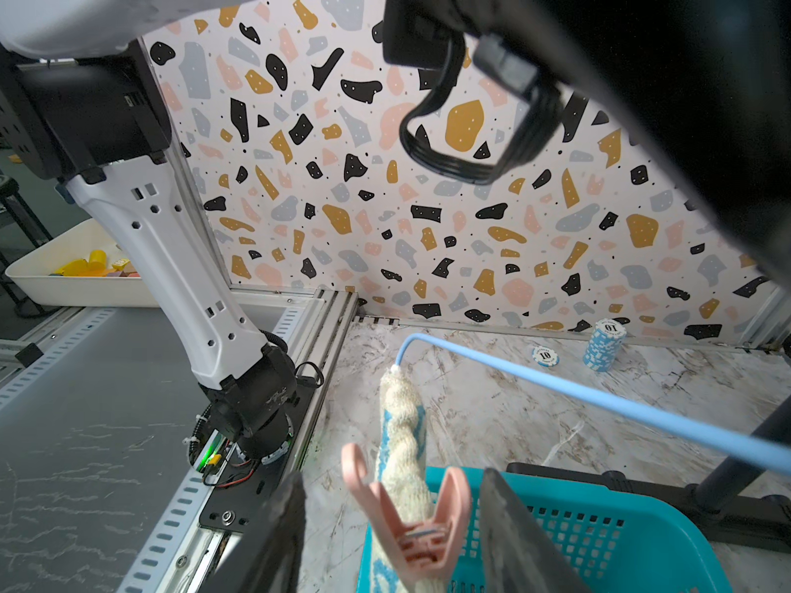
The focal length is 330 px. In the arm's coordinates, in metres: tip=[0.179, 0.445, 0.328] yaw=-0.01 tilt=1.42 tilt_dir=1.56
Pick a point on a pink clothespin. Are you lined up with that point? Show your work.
Pink clothespin: pixel (421, 546)
Where the gripper would land if lowered vertically: (394, 507)
Gap right in the image ≈ 0.009 m
Gap up in the image ≈ -0.005 m
Image right, in the arm's axes = (cos(yaw), sin(yaw)) = (cos(-0.01), sin(-0.01)) = (1.000, -0.010)
Image up, in the arm's axes = (-sin(yaw), cos(yaw)) = (0.010, 1.000)
Move = gap right × image right + gap up × image up = 0.009 × (1.000, -0.010) + (-0.005) × (0.010, 1.000) = (0.009, -0.005) m
New position = tip + move = (0.179, 0.445) + (0.009, -0.005) = (0.188, 0.440) m
Length of the move = √(0.009² + (-0.005)²) = 0.010 m
Lined up (within 0.02 m)? 0.010 < 0.02, so yes
